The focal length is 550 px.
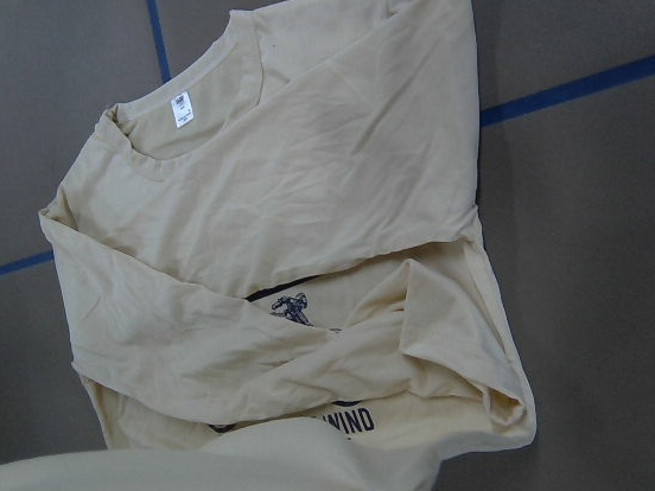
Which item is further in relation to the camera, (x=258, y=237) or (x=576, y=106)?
(x=258, y=237)

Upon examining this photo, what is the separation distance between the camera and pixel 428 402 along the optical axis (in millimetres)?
365

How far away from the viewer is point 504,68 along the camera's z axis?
0.328 meters

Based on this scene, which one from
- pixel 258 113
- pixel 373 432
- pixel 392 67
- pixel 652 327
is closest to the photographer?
pixel 652 327

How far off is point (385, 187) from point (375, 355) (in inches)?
4.54

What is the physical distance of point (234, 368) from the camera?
44.7cm

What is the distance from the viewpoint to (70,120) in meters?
0.544

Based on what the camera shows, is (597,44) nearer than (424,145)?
Yes

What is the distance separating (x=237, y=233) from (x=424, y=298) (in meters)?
0.160

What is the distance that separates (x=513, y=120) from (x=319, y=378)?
22.3cm

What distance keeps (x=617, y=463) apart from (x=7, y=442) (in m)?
0.634

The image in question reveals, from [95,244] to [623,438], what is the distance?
44.3 centimetres

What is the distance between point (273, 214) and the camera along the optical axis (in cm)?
40.8

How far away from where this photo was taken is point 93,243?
507mm

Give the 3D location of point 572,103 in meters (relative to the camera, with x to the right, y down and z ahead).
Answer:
(0.140, -0.081, 0.310)

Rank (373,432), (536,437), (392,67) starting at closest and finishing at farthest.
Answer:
(536,437) < (392,67) < (373,432)

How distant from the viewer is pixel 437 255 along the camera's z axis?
35.5 cm

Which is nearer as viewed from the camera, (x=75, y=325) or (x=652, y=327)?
(x=652, y=327)

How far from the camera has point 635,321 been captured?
30.1 cm

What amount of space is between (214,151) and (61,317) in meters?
0.271

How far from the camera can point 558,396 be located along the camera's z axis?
0.324 meters

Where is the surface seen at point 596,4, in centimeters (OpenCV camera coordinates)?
(14.9, -13.4, 30.1)

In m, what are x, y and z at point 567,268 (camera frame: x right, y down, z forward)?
(0.140, 0.013, 0.317)
